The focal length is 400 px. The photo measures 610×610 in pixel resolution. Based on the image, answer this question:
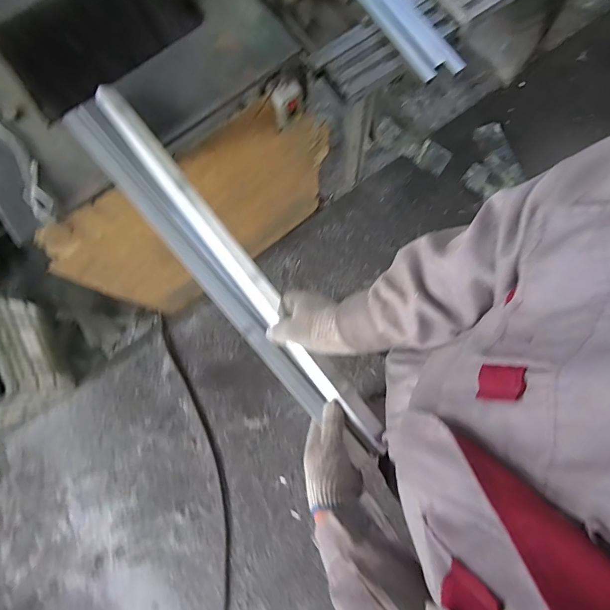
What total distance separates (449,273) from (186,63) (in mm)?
621

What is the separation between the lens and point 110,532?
129.9 centimetres

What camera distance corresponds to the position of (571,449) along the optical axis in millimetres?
190

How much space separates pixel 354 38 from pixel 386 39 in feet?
0.493

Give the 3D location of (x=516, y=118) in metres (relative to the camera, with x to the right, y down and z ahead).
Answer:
(0.821, -0.724, 1.502)

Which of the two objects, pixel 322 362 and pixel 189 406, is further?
pixel 189 406

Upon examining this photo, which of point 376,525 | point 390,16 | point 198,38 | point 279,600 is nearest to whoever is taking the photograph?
point 376,525

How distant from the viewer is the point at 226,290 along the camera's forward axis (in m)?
0.604

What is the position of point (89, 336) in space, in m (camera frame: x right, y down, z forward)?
(-0.749, 0.107, 1.401)

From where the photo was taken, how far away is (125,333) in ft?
4.597

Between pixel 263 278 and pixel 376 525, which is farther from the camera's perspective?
pixel 263 278

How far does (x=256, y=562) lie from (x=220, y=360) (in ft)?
2.093

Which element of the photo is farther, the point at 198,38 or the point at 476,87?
the point at 476,87

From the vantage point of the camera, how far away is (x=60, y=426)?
1.343 meters

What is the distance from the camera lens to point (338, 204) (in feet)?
4.724

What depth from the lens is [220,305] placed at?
597 millimetres

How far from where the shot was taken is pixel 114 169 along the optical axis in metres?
0.646

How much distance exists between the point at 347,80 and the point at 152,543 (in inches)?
56.77

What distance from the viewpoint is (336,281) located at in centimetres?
142.0

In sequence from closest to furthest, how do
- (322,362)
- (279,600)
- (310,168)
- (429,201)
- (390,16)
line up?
1. (322,362)
2. (390,16)
3. (310,168)
4. (279,600)
5. (429,201)

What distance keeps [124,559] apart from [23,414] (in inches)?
21.77

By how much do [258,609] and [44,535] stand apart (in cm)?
71.0

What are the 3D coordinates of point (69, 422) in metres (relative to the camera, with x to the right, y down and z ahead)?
(-0.779, 0.386, 1.347)
